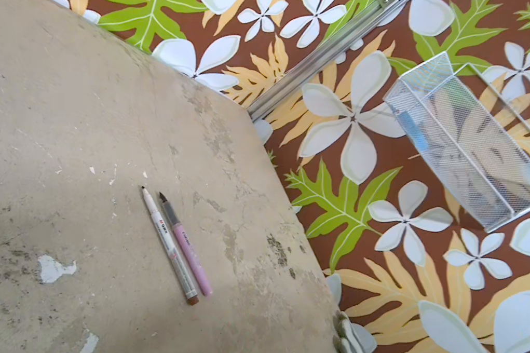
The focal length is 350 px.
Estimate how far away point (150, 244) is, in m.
0.360
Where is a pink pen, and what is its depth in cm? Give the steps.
Position in the image: (168, 210)
Edge pixels: (160, 192), (209, 295)
Size in the image = sqrt((209 - 160)^2 + (295 - 192)^2) = 114 px
Actual size: about 12.1 cm
Distance = focal length * actual size / size in the image = 350 * 12.1 / 114 = 37.1 cm
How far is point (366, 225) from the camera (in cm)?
73.0
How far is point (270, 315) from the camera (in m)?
0.474
